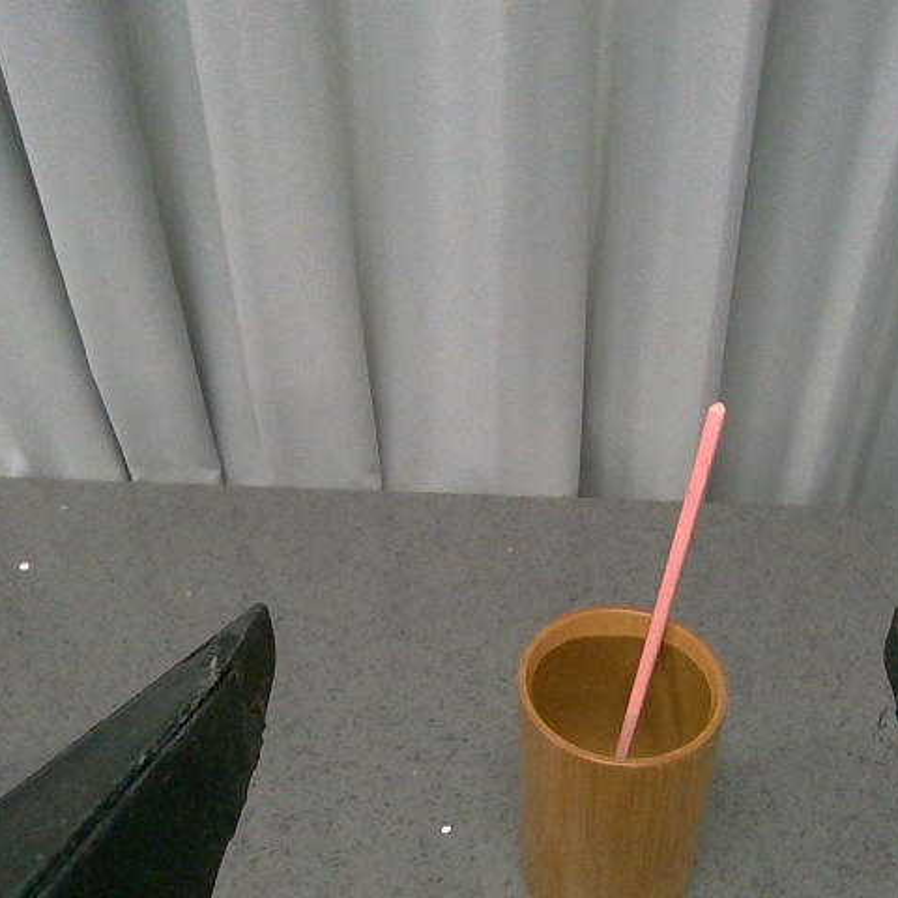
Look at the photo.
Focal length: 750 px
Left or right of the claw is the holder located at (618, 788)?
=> right
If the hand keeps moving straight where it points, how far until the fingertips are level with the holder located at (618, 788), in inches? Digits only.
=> 3.9
